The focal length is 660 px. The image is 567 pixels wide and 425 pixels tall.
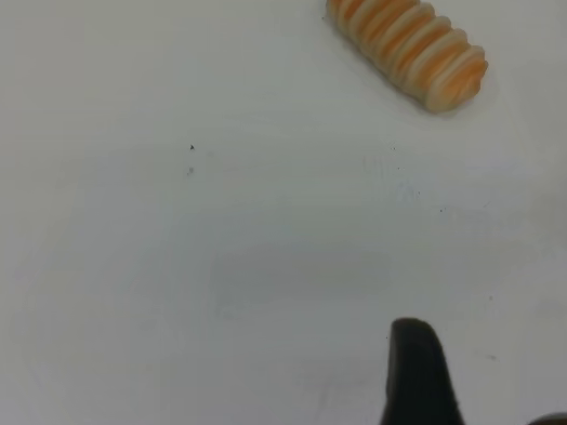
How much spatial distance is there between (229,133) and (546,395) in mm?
287

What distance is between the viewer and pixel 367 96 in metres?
0.522

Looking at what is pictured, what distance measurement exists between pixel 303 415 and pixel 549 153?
0.870 feet

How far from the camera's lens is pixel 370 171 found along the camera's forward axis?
49.1 centimetres

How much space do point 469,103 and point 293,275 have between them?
198mm

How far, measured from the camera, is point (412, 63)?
494 mm

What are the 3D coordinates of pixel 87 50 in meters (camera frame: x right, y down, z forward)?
(-0.160, -0.133, 0.551)

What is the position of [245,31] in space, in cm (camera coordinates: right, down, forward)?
(-3.2, -15.1, 55.5)

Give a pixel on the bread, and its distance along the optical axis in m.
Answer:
[408,38], 0.500 m

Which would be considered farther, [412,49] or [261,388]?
[412,49]

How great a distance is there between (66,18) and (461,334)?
407 mm

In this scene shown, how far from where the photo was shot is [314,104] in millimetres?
520

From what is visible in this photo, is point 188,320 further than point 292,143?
No

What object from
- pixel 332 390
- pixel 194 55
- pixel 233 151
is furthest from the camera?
pixel 194 55

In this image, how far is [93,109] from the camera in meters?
0.524

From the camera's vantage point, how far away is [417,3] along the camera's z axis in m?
0.516

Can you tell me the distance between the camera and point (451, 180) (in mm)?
485

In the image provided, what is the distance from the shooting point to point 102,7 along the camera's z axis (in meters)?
0.572
